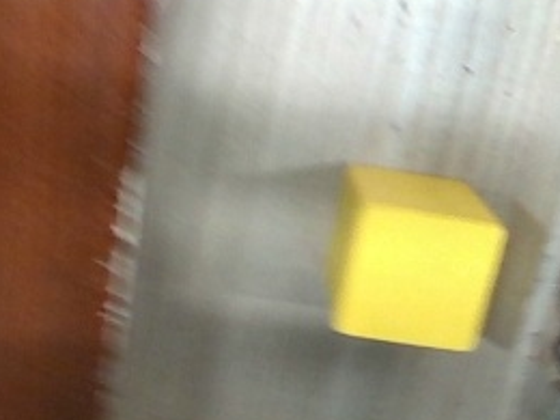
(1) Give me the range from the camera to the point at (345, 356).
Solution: Around 0.36 meters.
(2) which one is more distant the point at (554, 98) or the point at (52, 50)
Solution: The point at (554, 98).
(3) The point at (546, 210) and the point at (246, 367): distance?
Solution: Around 0.14 meters.
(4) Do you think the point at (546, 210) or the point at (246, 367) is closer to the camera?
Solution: The point at (546, 210).
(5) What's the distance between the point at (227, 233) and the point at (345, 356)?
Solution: Around 0.07 meters.
